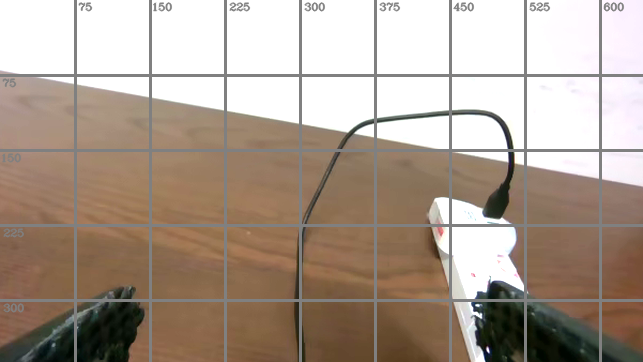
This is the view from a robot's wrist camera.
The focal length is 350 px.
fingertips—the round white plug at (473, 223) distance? about 0.272 m
